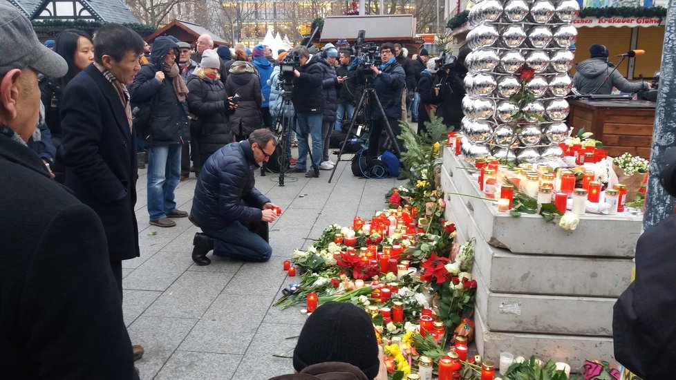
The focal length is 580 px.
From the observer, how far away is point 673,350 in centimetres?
144

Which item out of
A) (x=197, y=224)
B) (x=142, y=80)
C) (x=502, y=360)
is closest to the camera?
(x=502, y=360)

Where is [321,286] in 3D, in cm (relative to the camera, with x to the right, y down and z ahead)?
(-13, 77, 459)

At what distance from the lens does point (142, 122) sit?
6.48 m

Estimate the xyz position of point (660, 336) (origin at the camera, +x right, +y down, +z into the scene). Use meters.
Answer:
(0.82, 0.37, 1.46)

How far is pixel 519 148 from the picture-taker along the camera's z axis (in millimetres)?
4965

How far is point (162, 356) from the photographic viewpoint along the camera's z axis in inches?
144

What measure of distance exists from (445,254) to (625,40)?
55.2 ft

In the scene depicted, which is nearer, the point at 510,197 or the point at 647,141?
the point at 510,197

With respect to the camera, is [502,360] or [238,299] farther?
[238,299]

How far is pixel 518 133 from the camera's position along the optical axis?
4836 mm

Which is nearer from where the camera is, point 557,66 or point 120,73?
point 120,73

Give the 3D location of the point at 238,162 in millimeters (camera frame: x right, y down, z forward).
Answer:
(-886, -242, 5109)

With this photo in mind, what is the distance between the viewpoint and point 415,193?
690 centimetres

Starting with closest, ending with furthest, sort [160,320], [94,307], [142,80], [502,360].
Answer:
[94,307]
[502,360]
[160,320]
[142,80]

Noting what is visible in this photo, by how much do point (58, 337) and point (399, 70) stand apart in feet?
27.7

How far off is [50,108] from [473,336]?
4.11 metres

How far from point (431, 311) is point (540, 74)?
2.28 meters

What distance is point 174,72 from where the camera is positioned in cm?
659

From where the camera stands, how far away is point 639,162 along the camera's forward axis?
161 inches

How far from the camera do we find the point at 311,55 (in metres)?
9.33

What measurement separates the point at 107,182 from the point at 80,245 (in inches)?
91.5

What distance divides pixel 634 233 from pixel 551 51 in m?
2.17
